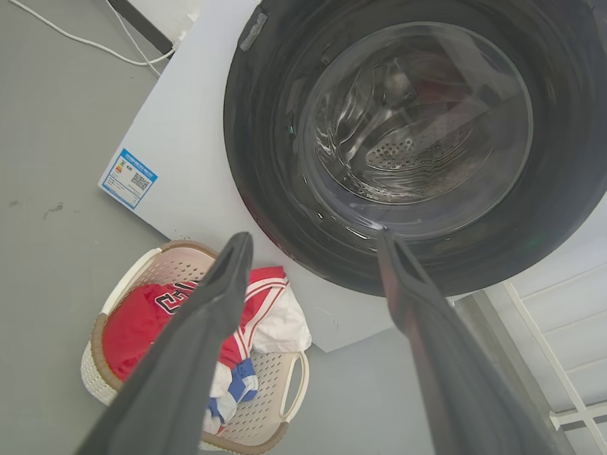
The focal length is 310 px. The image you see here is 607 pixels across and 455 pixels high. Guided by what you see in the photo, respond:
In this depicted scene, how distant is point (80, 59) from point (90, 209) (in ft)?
1.460

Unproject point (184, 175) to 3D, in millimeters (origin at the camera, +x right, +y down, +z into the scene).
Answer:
(-198, -87, 532)

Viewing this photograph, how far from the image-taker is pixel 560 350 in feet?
5.281

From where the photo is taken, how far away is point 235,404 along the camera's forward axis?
0.516 m

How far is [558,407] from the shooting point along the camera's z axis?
5.325 ft

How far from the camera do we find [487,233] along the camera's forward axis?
433mm

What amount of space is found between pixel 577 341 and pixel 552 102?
1.888 metres

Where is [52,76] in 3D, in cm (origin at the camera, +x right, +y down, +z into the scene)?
(-55.1, -33.3, 69.2)

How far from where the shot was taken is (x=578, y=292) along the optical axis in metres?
1.543

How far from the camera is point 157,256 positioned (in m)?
0.475

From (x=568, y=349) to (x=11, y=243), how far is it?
2.290m

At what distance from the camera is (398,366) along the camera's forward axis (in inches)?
37.81

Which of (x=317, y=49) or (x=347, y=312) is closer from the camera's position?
(x=317, y=49)

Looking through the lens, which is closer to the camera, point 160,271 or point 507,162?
point 507,162

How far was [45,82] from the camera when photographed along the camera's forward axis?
0.674m

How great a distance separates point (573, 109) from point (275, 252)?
1.575 ft

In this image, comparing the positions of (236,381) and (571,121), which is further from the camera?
(236,381)
